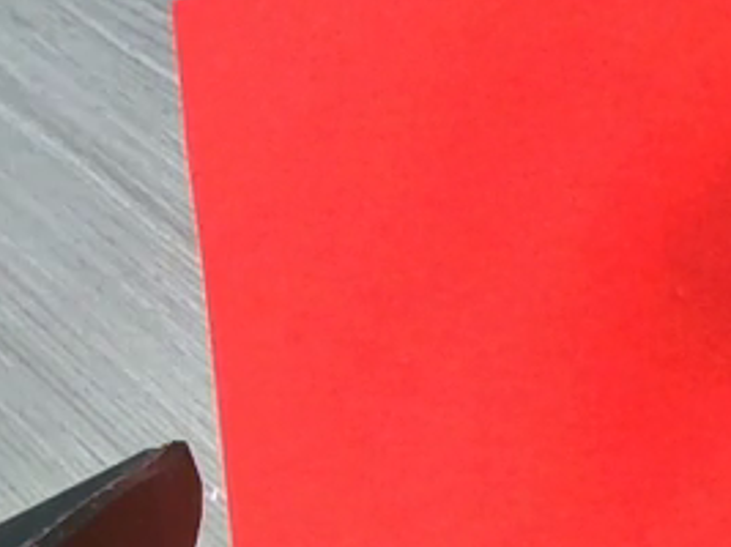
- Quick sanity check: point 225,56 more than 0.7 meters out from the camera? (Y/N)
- N
